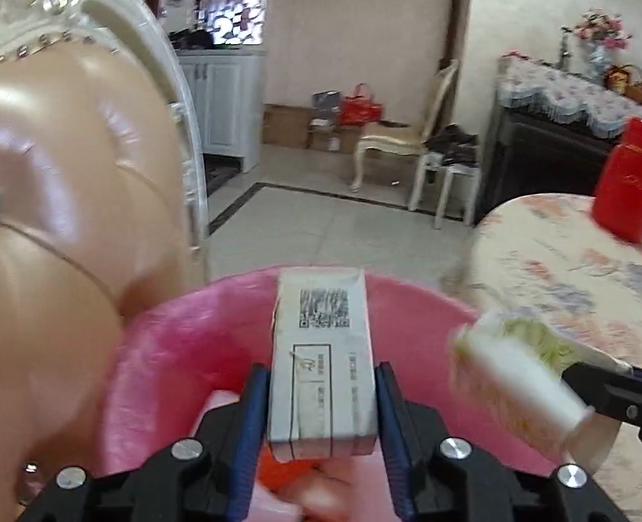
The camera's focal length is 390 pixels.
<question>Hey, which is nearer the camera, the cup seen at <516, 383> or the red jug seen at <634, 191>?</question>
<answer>The cup is in front.</answer>
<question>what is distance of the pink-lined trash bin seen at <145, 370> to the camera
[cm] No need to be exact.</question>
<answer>About 18 cm from the camera.</answer>
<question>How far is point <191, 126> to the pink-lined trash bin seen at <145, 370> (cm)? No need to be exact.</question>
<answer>roughly 33 cm</answer>
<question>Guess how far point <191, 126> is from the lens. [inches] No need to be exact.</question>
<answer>I'd estimate 17 in.</answer>
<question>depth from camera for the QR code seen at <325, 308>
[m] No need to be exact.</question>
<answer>Looks like 0.13 m.</answer>
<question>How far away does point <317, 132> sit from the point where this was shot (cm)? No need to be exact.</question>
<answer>Looks like 382 cm.</answer>
